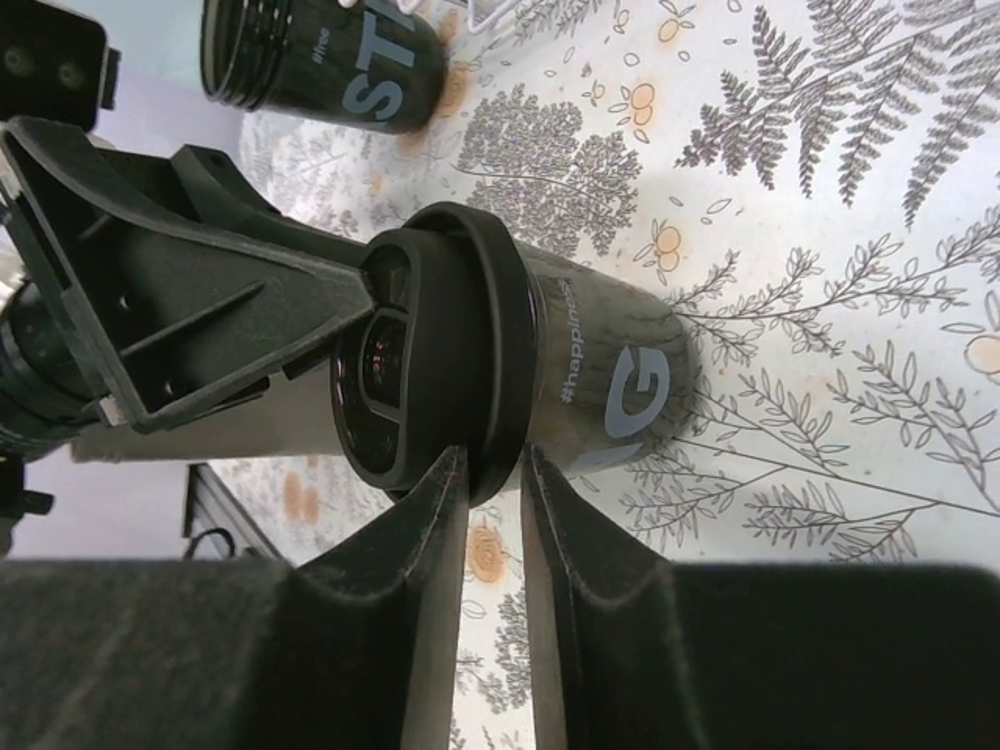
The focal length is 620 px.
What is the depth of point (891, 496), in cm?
16.6
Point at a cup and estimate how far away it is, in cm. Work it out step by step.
Position in the image: (360, 66)
Opposite edges: (202, 66), (444, 66)
Size in the image = 444 - 202 = 242 px
Real size ≈ 12.7 cm
Depth = focal length · real size / size in the image = 620 · 12.7 / 242 = 32.5 cm
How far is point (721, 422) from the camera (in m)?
0.206
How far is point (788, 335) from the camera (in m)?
0.189
